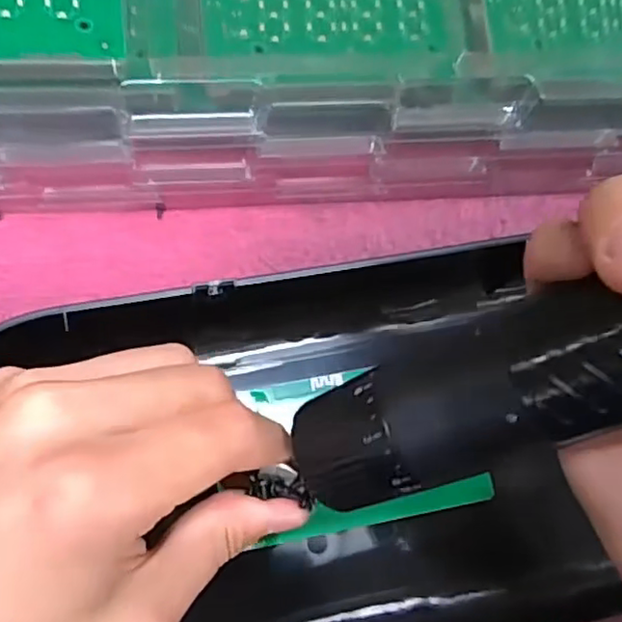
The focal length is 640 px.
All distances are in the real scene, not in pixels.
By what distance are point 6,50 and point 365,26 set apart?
139 mm

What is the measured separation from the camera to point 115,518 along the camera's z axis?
135mm

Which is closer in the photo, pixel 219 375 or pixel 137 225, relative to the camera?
pixel 219 375

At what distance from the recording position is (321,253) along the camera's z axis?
0.28 meters

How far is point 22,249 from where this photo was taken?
25.8 cm

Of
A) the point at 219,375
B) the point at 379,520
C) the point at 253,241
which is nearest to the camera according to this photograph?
the point at 219,375

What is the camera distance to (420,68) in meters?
0.27

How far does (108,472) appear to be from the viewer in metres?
0.13

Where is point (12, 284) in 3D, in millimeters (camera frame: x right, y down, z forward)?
(-123, -10, 253)

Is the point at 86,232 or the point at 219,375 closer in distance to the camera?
the point at 219,375

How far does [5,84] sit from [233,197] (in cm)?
9.9

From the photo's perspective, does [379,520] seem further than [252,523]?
Yes

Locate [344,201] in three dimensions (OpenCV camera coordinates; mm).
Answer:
(14, -48, 292)

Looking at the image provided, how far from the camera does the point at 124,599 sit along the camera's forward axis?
0.505 feet

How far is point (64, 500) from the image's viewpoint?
12.9 centimetres

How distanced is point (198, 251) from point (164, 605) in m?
0.15

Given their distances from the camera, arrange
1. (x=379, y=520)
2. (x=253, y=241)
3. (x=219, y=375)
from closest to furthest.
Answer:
(x=219, y=375), (x=379, y=520), (x=253, y=241)

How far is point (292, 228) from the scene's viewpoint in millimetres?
284

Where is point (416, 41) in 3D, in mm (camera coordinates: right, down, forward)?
(41, -107, 272)

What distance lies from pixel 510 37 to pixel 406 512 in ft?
0.65

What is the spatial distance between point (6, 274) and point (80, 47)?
9.3cm

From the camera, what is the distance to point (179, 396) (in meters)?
0.17
